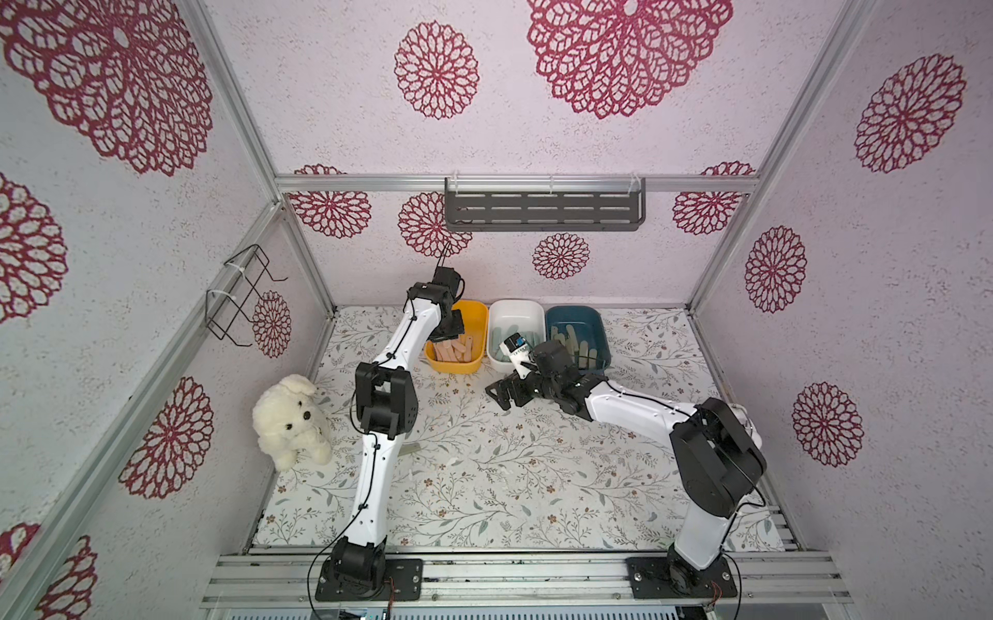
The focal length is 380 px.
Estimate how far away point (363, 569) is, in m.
0.65
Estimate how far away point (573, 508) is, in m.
0.84
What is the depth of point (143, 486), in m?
0.61
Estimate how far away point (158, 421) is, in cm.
64.2
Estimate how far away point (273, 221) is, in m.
0.91
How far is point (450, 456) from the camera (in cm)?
92.2
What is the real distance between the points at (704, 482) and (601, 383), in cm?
22.6
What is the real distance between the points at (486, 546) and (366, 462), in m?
0.33
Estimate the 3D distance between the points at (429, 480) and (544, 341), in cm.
42.3
